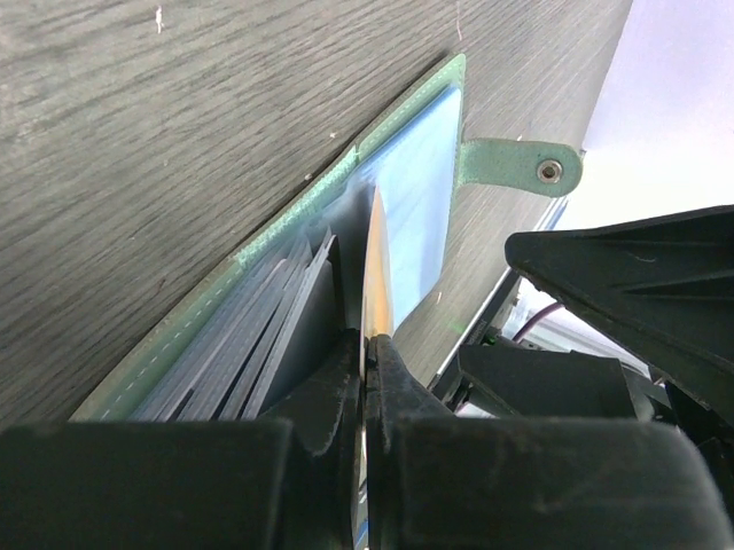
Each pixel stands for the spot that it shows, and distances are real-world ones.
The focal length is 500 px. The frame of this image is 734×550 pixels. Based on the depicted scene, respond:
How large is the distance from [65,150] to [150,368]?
42 mm

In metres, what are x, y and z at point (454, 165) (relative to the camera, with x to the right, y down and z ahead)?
(0.033, -0.041, 0.185)

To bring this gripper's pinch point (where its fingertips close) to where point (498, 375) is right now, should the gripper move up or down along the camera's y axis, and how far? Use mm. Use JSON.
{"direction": "down", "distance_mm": 26}

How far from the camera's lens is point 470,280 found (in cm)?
32.1

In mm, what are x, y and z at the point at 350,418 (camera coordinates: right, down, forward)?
(-3, 24, 82)

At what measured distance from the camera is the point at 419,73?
0.142m

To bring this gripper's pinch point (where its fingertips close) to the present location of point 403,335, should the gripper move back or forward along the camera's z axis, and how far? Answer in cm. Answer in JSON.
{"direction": "forward", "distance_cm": 8.9}

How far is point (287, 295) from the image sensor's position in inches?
4.24

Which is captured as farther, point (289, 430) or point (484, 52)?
point (484, 52)

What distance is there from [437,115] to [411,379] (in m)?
0.086

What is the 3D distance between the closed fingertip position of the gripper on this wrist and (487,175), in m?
0.093

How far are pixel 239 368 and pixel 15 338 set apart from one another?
0.038 m

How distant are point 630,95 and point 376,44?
0.486 m

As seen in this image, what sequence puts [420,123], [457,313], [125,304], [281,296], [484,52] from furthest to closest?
[457,313]
[484,52]
[420,123]
[281,296]
[125,304]

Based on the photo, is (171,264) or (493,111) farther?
(493,111)

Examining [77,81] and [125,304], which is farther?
[125,304]

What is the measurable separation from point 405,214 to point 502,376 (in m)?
0.100

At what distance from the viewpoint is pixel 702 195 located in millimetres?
532

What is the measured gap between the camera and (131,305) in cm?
8.6

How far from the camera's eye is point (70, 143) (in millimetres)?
65

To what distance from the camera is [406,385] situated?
0.096 meters

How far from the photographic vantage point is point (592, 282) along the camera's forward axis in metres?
0.152

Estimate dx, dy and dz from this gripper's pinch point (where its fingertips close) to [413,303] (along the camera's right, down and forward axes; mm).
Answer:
(21, -7, 54)

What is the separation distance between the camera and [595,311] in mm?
147

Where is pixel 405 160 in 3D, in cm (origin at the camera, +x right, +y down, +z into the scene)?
(1.1, -3.3, 14.5)

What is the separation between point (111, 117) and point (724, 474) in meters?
0.207

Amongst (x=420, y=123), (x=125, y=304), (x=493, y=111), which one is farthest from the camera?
(x=493, y=111)
